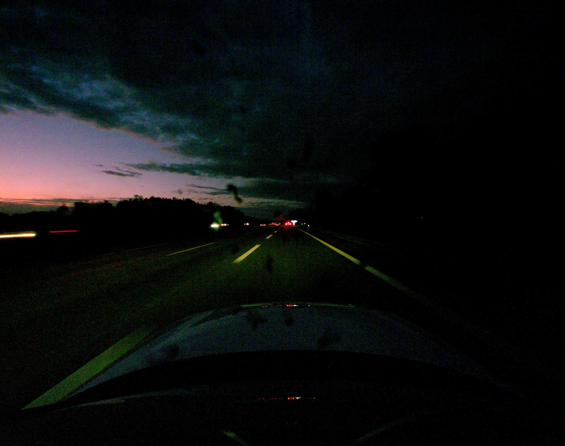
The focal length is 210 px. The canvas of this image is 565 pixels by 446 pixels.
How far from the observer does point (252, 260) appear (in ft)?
28.1

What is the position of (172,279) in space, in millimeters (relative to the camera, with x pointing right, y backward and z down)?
(-3090, -5743, 1558)

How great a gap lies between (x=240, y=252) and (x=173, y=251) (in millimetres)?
4011

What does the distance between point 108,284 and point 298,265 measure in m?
5.37

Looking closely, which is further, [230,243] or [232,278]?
[230,243]

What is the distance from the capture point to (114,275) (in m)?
6.31

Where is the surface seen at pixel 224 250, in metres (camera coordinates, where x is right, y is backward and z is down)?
(-3.48, -11.91, 1.59)

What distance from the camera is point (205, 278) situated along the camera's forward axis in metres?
5.87

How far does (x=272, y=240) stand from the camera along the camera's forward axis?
17654 millimetres

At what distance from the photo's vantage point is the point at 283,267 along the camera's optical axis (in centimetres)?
713

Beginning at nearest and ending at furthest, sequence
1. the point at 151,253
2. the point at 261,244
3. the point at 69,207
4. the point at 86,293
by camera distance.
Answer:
the point at 86,293 < the point at 151,253 < the point at 261,244 < the point at 69,207

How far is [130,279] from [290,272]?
445 cm

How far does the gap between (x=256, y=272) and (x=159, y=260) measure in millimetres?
4975

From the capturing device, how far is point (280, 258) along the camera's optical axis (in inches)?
346

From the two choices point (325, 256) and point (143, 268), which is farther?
point (325, 256)

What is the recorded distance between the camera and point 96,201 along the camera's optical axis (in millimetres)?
66151

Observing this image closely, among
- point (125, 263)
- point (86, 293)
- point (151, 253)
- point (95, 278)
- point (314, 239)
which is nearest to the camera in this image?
point (86, 293)

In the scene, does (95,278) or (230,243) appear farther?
(230,243)

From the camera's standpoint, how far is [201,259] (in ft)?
29.0

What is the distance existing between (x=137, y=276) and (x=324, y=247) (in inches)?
347

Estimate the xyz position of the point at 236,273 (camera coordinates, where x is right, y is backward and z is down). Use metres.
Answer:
(-1.50, -6.37, 1.54)

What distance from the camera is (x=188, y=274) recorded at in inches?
254

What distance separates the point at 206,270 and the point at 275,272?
92.8 inches
